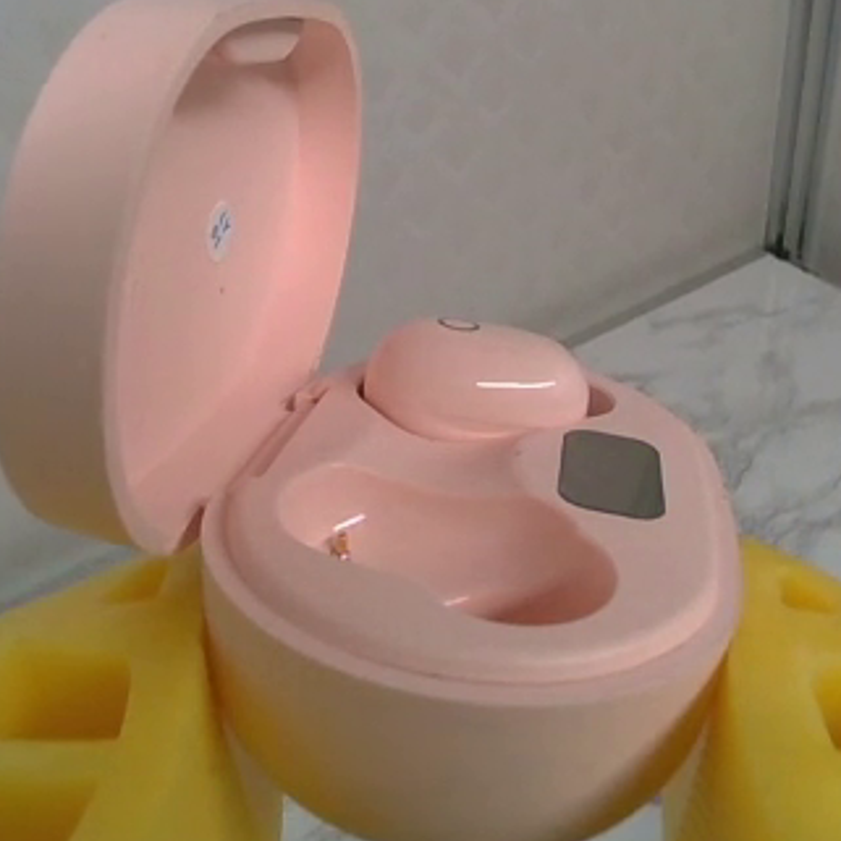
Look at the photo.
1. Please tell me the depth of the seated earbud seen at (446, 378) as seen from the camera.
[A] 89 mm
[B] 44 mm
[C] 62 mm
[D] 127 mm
[A]
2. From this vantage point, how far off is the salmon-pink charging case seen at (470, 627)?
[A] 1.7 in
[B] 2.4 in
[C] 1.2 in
[B]
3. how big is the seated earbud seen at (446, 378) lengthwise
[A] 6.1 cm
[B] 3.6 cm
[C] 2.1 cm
[C]
